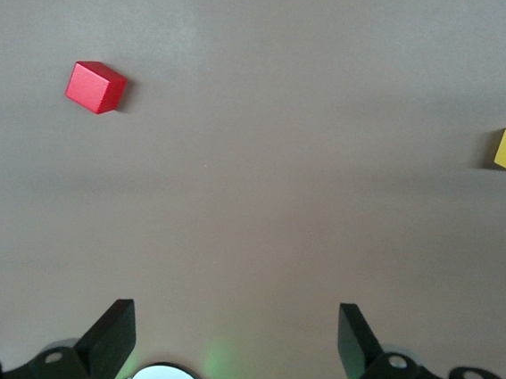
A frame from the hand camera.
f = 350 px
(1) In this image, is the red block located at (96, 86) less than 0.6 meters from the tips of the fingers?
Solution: Yes
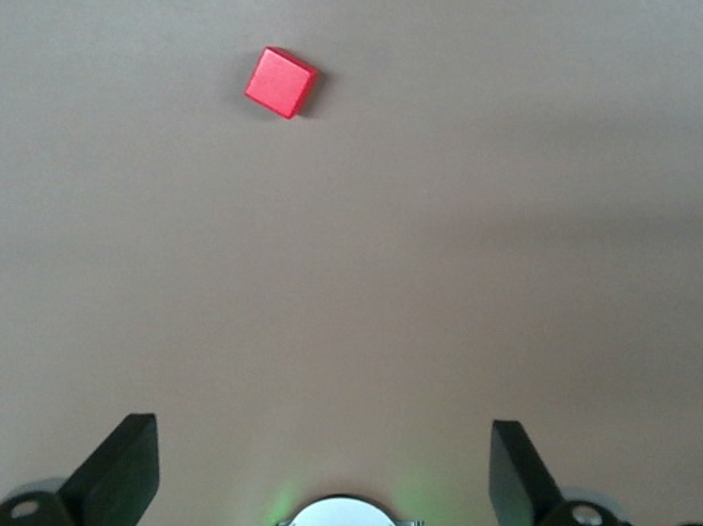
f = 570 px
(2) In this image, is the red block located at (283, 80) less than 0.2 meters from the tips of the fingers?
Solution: No
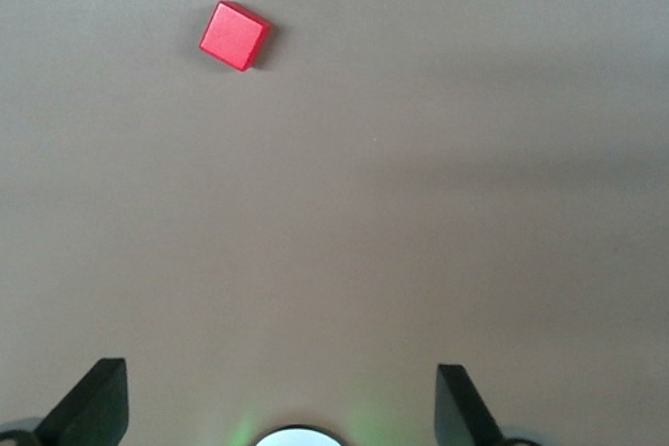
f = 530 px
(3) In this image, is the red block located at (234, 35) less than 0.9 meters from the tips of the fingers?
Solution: Yes
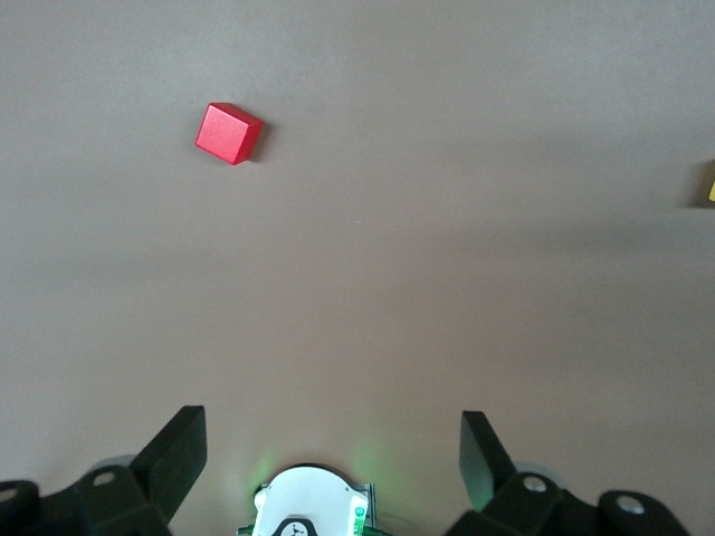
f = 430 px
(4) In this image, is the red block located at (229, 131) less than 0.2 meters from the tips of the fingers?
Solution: No
